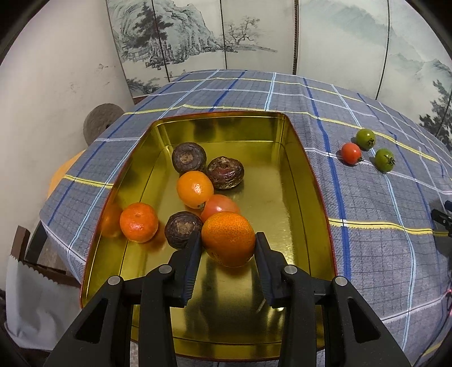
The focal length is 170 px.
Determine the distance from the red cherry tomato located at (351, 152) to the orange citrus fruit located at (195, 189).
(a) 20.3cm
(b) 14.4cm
a
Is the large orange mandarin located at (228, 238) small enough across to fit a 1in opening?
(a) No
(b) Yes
a
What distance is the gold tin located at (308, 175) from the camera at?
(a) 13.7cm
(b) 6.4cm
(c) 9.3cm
a
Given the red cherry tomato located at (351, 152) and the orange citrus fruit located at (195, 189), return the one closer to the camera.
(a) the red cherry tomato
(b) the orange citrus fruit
b
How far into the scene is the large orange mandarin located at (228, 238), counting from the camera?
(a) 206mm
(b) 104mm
b
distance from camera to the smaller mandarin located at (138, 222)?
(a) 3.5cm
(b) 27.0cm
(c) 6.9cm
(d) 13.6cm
d
